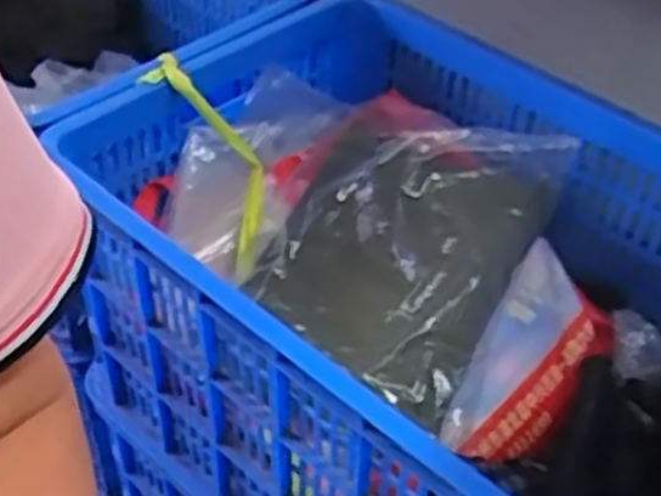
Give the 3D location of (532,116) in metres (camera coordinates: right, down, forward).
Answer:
(0.190, -0.124, 0.875)

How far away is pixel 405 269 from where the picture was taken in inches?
31.44

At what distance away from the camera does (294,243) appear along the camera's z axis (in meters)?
0.792

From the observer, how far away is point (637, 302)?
0.900 metres

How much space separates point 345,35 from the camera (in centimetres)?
98.2

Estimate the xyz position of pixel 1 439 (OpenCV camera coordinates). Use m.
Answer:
(-0.126, 0.073, 0.357)

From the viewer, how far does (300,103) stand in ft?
3.102

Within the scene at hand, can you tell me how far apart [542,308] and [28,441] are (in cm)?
59.7

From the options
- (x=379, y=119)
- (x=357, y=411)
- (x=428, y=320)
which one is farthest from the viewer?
(x=379, y=119)

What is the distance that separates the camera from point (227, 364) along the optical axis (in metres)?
0.728

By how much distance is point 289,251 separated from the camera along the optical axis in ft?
2.603

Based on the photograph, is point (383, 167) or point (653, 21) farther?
point (383, 167)

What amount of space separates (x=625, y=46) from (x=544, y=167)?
143mm

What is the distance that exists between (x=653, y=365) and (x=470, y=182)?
246mm

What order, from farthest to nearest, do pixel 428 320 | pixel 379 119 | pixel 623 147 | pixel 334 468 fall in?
pixel 379 119
pixel 623 147
pixel 428 320
pixel 334 468

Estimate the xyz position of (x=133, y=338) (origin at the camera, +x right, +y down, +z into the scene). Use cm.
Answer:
(-17.5, 8.0, 82.9)

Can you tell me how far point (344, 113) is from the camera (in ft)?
3.232

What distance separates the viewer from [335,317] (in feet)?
2.564

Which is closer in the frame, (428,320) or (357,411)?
(357,411)

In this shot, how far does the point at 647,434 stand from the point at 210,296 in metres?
0.449

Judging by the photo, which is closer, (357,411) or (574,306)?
(357,411)

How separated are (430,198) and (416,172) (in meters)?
0.030

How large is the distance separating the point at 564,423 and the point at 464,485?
1.026 feet
